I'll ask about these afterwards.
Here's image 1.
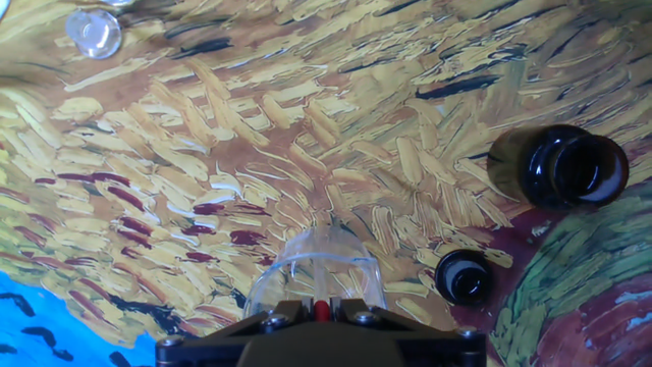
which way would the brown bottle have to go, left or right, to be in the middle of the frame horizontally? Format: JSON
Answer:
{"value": "left"}
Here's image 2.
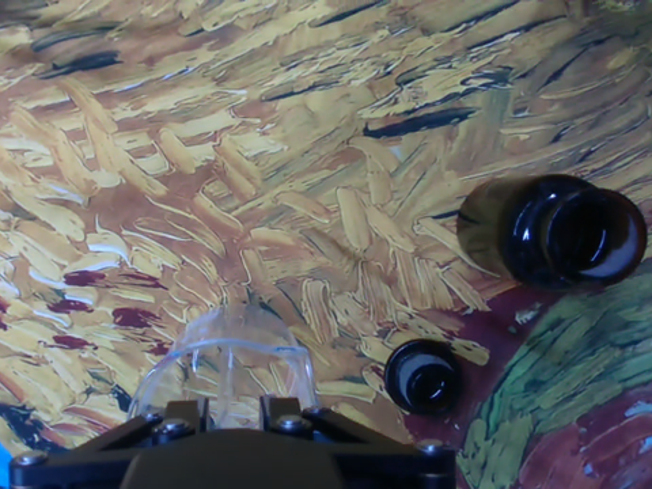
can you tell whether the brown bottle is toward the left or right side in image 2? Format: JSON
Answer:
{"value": "right"}
